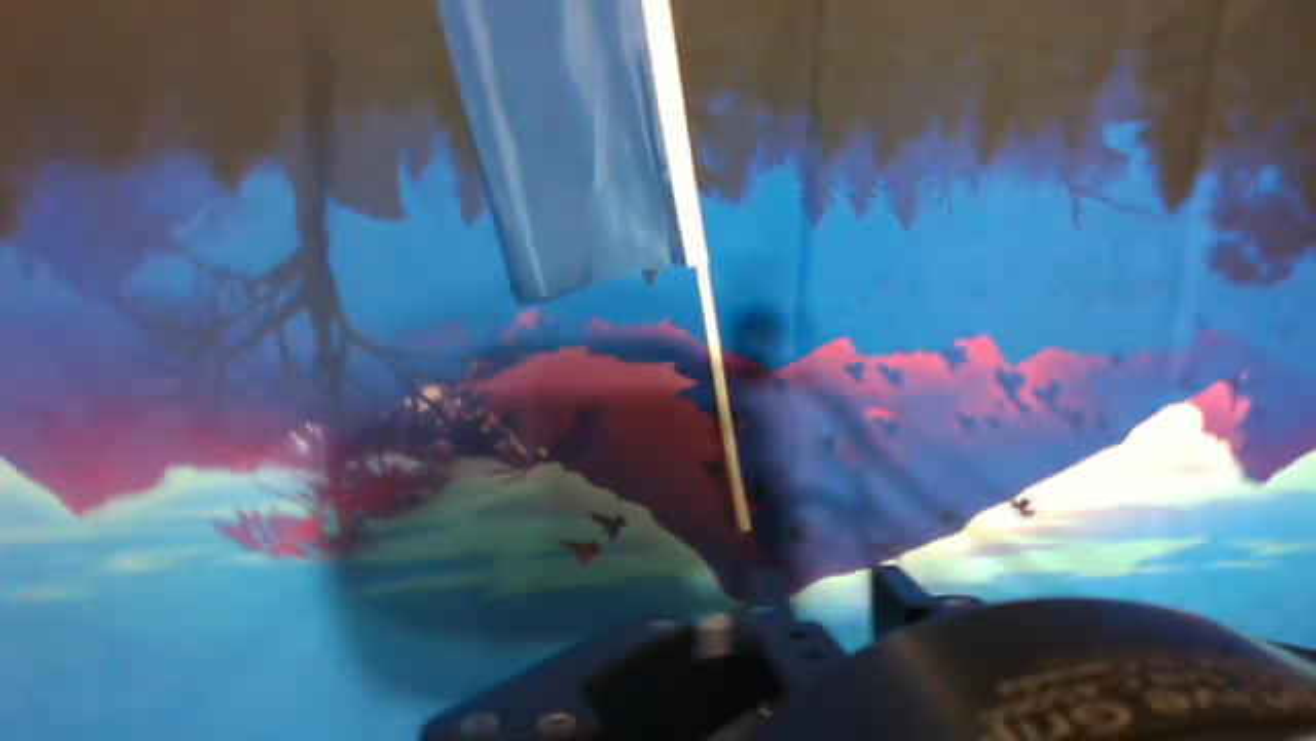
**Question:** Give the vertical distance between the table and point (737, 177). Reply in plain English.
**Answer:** Point (737, 177) is 0.0 centimetres above the table.

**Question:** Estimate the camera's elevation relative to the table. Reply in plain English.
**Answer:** The lens's height over the table is 45.4 centimetres.

